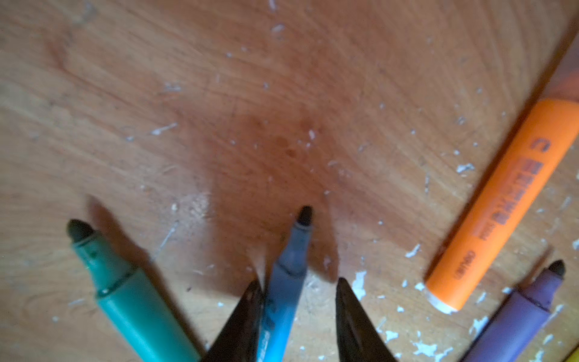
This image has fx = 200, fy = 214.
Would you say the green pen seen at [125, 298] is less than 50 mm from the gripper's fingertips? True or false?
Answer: false
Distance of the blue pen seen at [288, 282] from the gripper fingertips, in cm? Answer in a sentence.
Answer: The blue pen seen at [288, 282] is located 1.2 cm from the end effector's fingertips.
